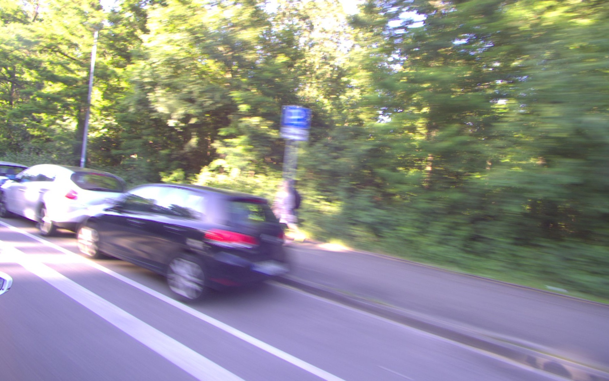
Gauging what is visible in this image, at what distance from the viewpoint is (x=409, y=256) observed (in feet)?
27.7

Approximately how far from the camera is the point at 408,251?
842 cm

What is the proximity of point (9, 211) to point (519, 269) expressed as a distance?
12.7 metres

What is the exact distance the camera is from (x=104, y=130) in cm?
2061

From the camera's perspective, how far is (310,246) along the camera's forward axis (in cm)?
842

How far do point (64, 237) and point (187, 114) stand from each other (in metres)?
7.78

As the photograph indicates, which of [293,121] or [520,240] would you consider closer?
[293,121]

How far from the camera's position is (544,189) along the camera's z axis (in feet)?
21.7

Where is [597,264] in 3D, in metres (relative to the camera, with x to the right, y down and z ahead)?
(6.44, 1.40, 6.90)

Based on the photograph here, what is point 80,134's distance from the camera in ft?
64.1

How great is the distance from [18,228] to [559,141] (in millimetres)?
12962

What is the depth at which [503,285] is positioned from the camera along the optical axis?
21.7 feet

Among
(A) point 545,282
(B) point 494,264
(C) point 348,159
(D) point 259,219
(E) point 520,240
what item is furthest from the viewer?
(C) point 348,159

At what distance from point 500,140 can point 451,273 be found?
3.69 m

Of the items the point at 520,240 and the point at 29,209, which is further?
the point at 520,240

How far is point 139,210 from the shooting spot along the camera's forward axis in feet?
15.4

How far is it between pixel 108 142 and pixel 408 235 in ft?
65.3

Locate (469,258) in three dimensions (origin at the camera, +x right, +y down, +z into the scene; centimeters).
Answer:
(424, 148, 809)

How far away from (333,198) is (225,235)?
751 centimetres

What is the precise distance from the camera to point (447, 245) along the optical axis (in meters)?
8.50

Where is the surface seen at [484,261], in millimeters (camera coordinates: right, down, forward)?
(4617, 1549, 8085)

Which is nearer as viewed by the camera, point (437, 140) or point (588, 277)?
point (588, 277)

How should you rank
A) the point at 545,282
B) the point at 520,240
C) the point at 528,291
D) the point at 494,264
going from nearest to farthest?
the point at 528,291 < the point at 545,282 < the point at 494,264 < the point at 520,240
